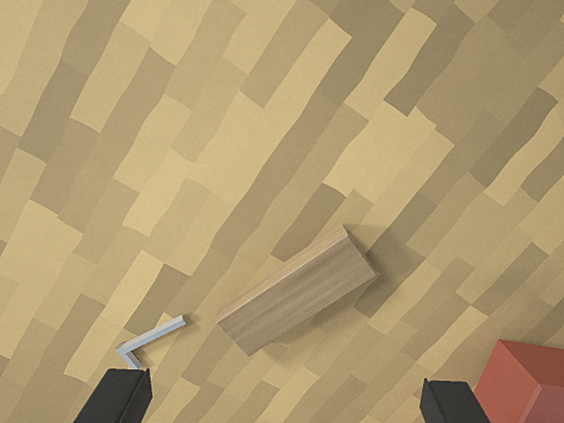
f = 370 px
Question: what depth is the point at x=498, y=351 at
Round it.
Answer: around 19 cm

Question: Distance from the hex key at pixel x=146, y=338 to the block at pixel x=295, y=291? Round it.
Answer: around 8 cm

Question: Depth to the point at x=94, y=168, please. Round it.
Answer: around 16 cm

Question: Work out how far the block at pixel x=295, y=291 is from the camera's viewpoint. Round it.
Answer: around 17 cm

